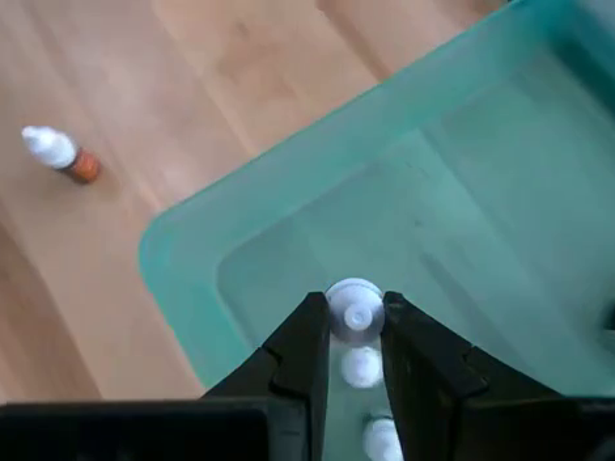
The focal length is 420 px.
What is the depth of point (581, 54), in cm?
23.4
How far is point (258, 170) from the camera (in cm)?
24.3
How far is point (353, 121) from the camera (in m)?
0.247
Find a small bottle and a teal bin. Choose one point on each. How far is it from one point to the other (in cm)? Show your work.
Small bottle: at (52, 146), depth ≈ 21.3 cm
Teal bin: at (503, 187), depth ≈ 23.3 cm
Gap across the image ≈ 23.8 cm
Depth gap = 23.3 − 21.3 = 2.0 cm
Distance = √(gap across the image² + depth gap²) = √(23.8² + 2.0²) = 23.9 cm
